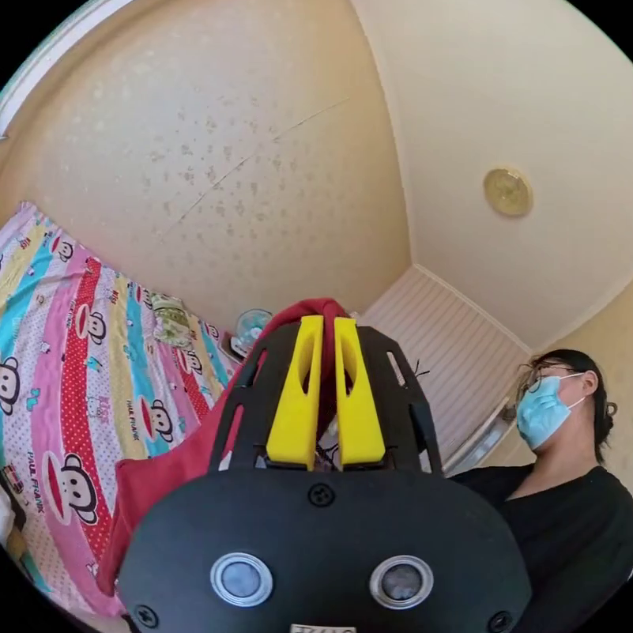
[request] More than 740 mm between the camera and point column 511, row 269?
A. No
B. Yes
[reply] B
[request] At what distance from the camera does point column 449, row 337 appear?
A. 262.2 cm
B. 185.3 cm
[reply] A
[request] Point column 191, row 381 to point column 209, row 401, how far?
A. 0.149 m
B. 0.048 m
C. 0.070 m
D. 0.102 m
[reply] A
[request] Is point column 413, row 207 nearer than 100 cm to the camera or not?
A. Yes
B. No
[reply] B
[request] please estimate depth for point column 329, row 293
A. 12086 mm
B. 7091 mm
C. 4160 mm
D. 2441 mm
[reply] D
